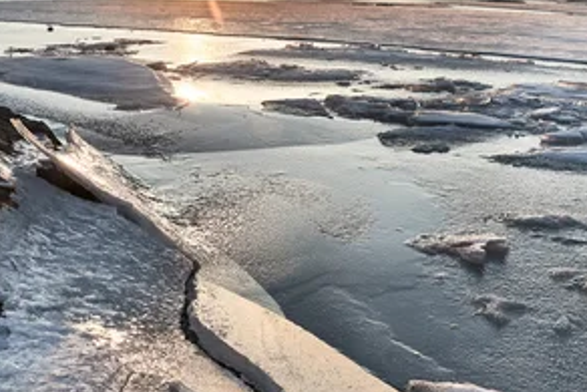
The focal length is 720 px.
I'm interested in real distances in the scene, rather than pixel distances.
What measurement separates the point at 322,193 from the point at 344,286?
1977mm

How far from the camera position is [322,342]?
3654mm

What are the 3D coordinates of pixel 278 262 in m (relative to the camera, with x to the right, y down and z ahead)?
(-0.10, 0.45, 4.77)

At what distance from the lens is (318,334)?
3.77m

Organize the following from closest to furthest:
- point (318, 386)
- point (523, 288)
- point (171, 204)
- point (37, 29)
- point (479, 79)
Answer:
1. point (318, 386)
2. point (523, 288)
3. point (171, 204)
4. point (479, 79)
5. point (37, 29)

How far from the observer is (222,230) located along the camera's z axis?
526cm

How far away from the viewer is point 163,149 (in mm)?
7725

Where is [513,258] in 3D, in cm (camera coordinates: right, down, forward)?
(153, 43, 490)

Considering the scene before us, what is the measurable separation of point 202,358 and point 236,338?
0.27 m

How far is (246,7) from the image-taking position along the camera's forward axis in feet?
127

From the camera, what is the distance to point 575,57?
18887mm

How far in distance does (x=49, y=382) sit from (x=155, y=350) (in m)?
0.57

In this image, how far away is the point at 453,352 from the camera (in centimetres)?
360

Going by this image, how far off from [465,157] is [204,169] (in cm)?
291

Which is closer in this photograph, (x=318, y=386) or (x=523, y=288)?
(x=318, y=386)

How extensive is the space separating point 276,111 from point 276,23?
18.9 m

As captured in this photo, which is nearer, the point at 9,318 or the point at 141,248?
the point at 9,318

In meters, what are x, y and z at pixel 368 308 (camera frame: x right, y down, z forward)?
(0.44, 0.65, 4.11)

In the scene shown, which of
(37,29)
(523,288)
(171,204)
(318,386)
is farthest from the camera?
(37,29)

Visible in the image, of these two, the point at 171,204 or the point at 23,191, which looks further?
the point at 171,204

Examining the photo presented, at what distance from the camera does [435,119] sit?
32.2 feet

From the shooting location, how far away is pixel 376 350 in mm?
3625

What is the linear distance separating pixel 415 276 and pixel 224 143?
4.04 metres
